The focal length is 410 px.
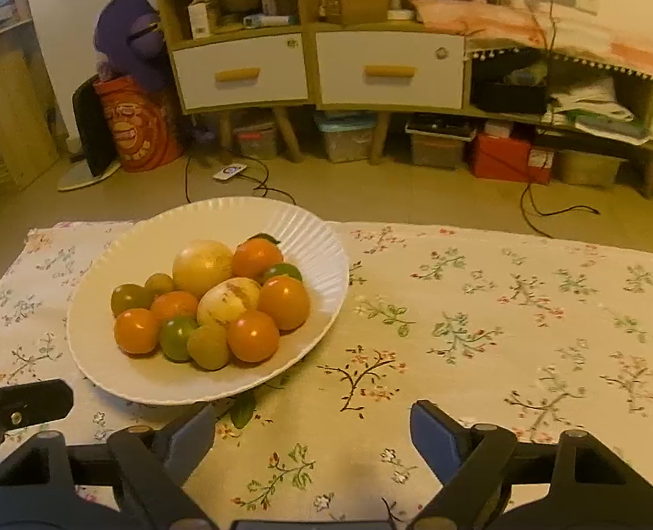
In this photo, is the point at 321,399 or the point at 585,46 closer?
the point at 321,399

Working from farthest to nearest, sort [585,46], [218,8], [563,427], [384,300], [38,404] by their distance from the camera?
1. [218,8]
2. [585,46]
3. [384,300]
4. [563,427]
5. [38,404]

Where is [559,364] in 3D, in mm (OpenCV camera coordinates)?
(160, 64, 246)

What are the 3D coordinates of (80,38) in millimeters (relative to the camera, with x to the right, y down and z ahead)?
(-909, -900, 1198)

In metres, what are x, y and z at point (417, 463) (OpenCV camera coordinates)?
(0.052, 0.108, 0.206)

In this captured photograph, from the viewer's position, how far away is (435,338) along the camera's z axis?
0.897ft

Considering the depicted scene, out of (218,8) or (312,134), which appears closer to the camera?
(218,8)

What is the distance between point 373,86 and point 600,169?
2.253 feet

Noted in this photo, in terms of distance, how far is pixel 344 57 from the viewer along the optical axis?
0.927 metres

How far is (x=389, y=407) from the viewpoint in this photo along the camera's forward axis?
0.774 feet

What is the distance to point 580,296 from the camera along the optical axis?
0.292 metres

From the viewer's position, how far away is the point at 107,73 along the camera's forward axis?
1.101 m

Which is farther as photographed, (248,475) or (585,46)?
(585,46)

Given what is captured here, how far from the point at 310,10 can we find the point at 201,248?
0.867m

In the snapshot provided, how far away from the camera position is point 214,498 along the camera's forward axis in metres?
0.201

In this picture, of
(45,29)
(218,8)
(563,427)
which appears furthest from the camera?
(45,29)

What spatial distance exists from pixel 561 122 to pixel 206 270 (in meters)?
0.970

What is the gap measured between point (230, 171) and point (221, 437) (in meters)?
1.023

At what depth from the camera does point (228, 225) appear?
349 millimetres

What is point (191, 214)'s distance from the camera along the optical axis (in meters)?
0.353

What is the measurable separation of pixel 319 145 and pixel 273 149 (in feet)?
0.442

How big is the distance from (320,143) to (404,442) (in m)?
1.090

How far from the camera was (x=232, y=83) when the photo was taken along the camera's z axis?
1011mm
